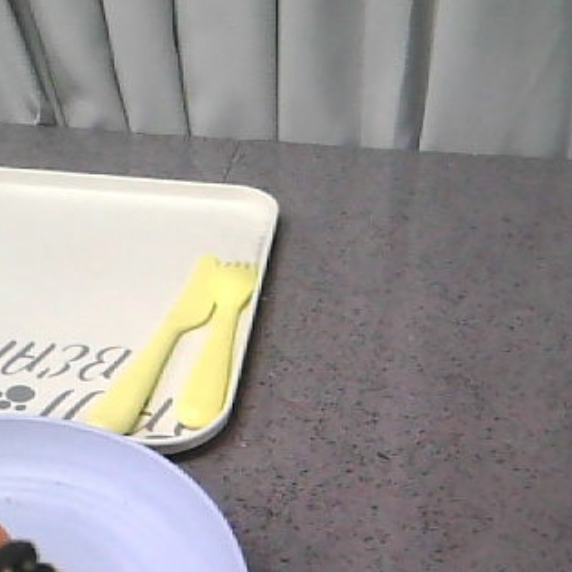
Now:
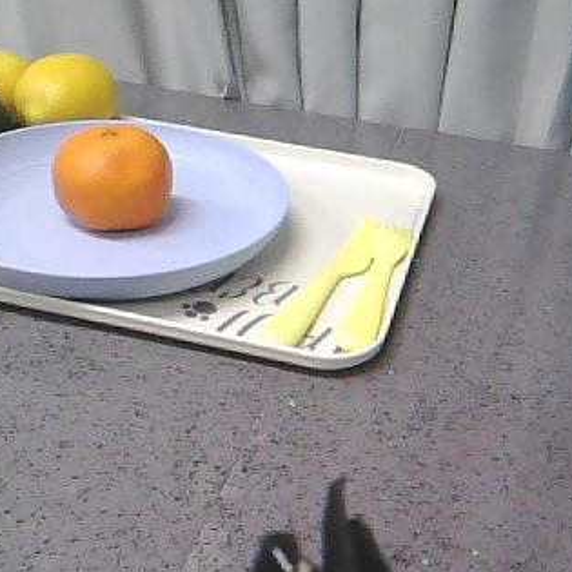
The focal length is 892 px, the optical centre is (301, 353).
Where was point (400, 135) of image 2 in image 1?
[238, 149]
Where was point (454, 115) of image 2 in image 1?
[293, 121]
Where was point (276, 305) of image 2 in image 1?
[106, 379]
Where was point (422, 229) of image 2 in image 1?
[267, 261]
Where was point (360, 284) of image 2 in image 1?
[202, 338]
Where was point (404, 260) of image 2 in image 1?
[249, 302]
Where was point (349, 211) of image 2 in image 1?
[186, 248]
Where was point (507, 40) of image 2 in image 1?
[338, 38]
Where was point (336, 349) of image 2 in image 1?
[178, 427]
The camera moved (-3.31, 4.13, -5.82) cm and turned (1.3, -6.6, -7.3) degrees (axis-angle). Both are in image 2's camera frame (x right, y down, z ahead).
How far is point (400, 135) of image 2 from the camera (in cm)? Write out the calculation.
Same point in image 1: (238, 149)
Lens distortion: small
Without the rotation = (238, 149) rotated by (-1.3, 6.6, 7.3) degrees = (366, 170)
Parallax in y = 170 - 135 = 35 px
Pixels from centre = 170 - 353 = -183 px
Depth = (focal length × move down - pixels from centre × move ahead) / parallax = (892 × 4.13 - (-183) × (-5.82)) / 35 = (3683.96 - 1065.06) / 35 = 2618.9 / 35 = 74.8 cm
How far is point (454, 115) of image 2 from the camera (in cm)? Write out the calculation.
Same point in image 1: (293, 121)
Lens distortion: small
Without the rotation = (293, 121) rotated by (-1.3, 6.6, 7.3) degrees = (424, 148)
Parallax in y = 148 - 115 = 33 px
Pixels from centre = 148 - 353 = -205 px
Depth = (focal length × move down - pixels from centre × move ahead) / parallax = (892 × 4.13 - (-205) × (-5.82)) / 33 = (3683.96 - 1193.1) / 33 = 2490.86 / 33 = 75.5 cm
